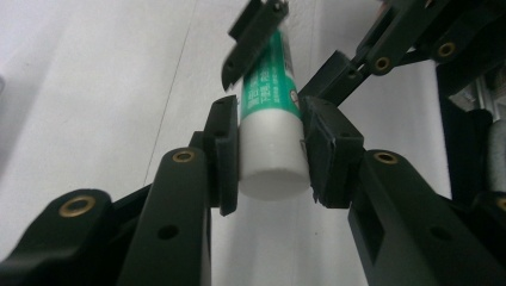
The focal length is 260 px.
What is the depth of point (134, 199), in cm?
7.3
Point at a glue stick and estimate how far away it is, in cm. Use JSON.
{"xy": [272, 161], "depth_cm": 7.6}
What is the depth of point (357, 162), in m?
0.077
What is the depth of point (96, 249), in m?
0.054
